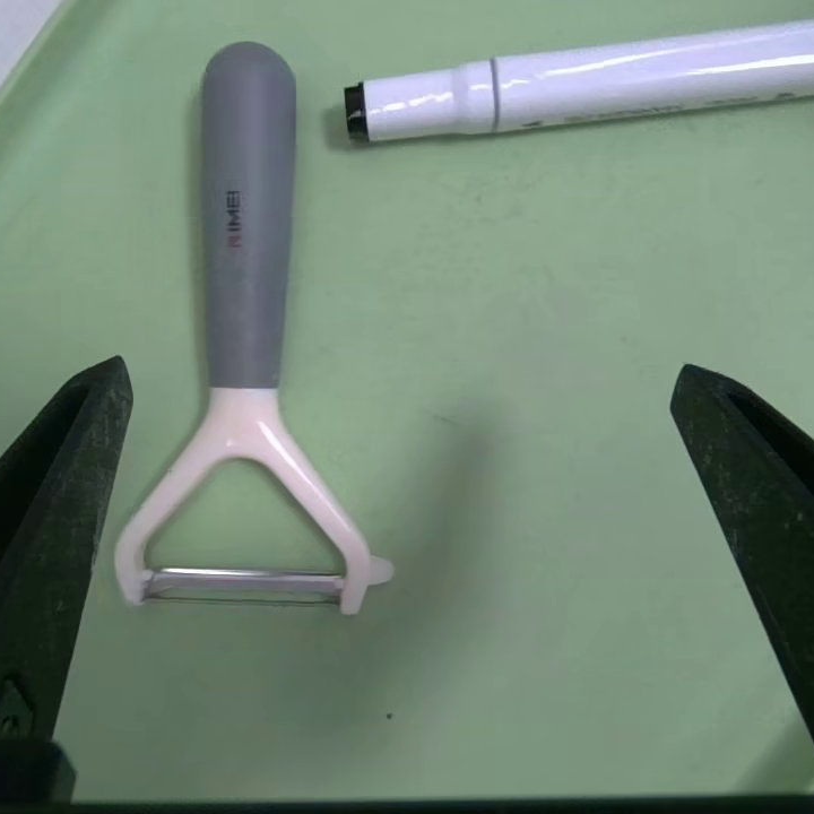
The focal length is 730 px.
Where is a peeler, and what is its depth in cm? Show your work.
Position in the image: (247, 86)
Edges: (252, 600), (277, 54)
Size in the image = √((277 - 252)² + (600 - 54)²) = 547 px
Physical size ≈ 13.9 cm
Distance from the camera = focal length × physical size / size in the image = 730 × 13.9 / 547 = 18.6 cm
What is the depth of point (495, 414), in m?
0.189
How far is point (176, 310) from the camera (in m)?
0.198
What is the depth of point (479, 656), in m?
0.188
